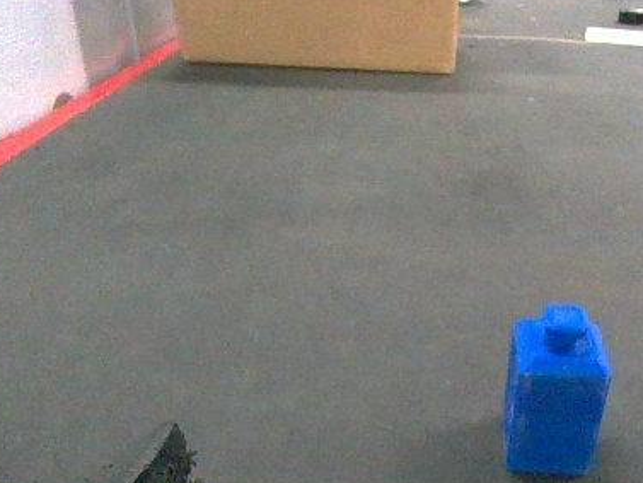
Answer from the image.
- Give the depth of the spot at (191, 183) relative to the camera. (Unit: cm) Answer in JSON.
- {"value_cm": 75}
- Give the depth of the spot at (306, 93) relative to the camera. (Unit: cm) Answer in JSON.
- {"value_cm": 106}
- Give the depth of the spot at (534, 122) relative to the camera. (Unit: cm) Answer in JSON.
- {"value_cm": 92}
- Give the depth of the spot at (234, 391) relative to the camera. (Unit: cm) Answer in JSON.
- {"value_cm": 43}
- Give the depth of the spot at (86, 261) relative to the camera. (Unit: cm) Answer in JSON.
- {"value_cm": 60}
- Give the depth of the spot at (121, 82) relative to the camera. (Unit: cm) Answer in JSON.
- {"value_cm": 112}
